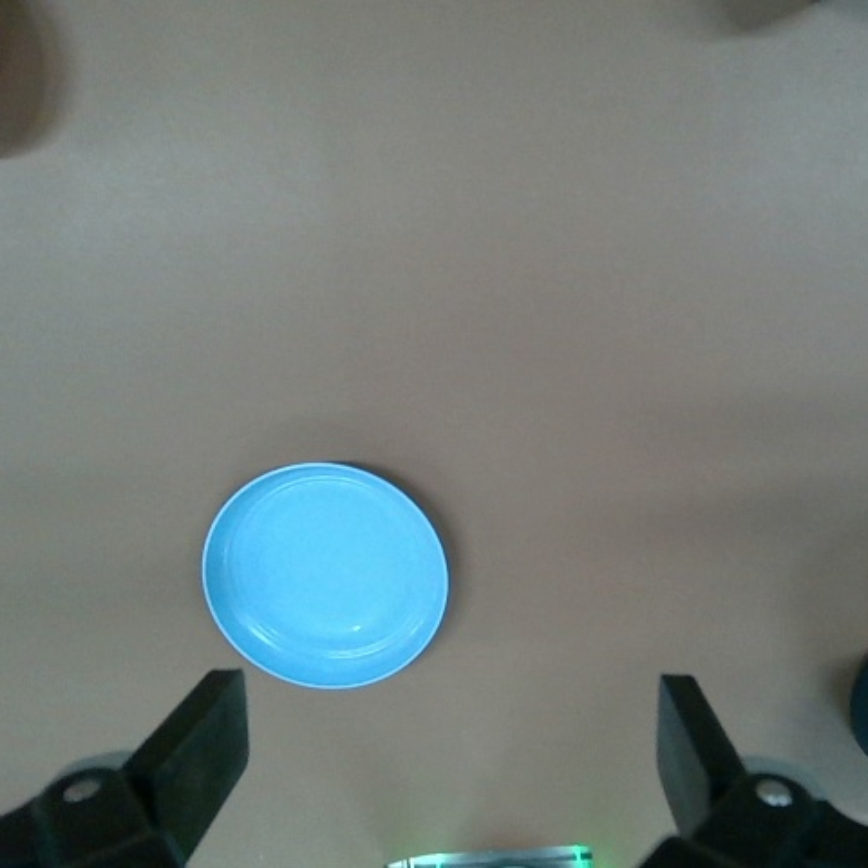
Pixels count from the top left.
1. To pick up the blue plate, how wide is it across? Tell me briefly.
20.0 centimeters, roughly.
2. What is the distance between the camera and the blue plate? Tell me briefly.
58.2 centimeters from the camera.
